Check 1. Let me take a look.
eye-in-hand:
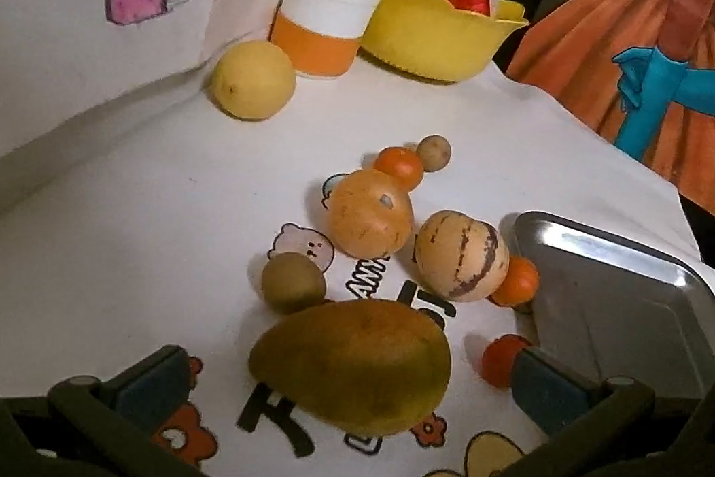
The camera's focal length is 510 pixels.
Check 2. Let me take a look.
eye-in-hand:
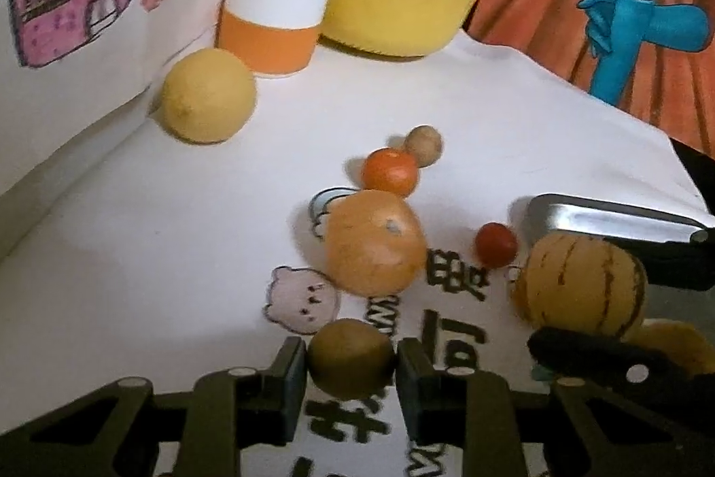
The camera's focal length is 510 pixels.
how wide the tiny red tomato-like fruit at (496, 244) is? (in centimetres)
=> 2.6
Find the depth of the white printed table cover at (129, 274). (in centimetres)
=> 20.8
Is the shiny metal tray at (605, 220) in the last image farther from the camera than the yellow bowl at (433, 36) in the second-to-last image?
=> No.
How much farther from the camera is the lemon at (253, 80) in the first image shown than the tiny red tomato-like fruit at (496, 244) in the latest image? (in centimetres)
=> 5.2
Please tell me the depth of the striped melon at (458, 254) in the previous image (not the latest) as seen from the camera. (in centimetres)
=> 24.9
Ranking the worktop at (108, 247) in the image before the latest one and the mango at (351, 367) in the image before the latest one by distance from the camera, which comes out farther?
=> worktop
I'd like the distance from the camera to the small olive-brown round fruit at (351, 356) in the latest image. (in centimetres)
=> 15.1
